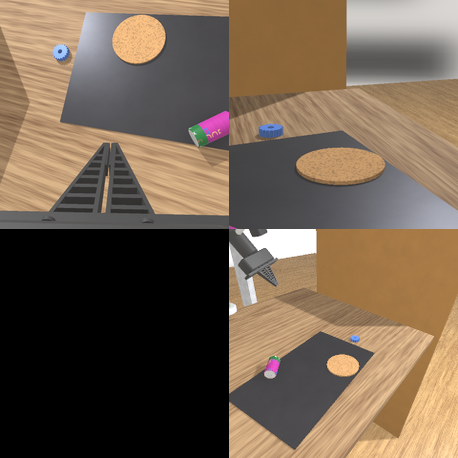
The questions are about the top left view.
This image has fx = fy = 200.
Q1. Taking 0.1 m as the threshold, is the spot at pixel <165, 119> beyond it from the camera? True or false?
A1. True.

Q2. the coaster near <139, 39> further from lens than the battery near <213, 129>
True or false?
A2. True.

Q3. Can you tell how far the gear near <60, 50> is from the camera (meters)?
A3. 0.402

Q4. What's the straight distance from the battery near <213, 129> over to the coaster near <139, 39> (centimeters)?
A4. 20.7

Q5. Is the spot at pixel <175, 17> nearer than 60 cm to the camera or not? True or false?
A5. True.

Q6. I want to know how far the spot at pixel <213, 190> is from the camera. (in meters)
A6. 0.299

